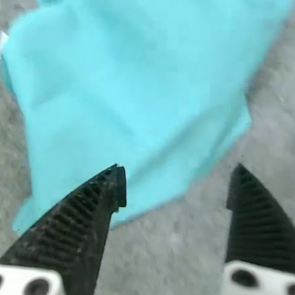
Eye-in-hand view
(1) From this vantage point, how far off is the teal shirt at <135, 100>? (Unit: millimeters) Just the number.
Solution: 201
(2) Depth of the surface at <180, 134> from the viewer? (Unit: millimeters) Just the number.
Solution: 202
(3) Estimate the distance from the camera to the surface at <7, 259>. (Unit: millimeters) Just the number.
Solution: 81
(4) At what distance from the camera does the surface at <127, 162> appear? (Unit: millimeters) Just the number.
Solution: 203
(5) For this image, determine the depth of the surface at <293, 154>. (Unit: millimeters) Just the number.
Solution: 212
(6) How far does the camera sit from the surface at <212, 178>? (Unit: millimeters) Just the number.
Solution: 212
(7) How far is the surface at <280, 22> from me, looking through this camera? (Unit: millimeters) Just the number.
Solution: 201
(8) Guess how far the surface at <214, 106> is from the lens. (Unit: millimeters) Just the number.
Solution: 202
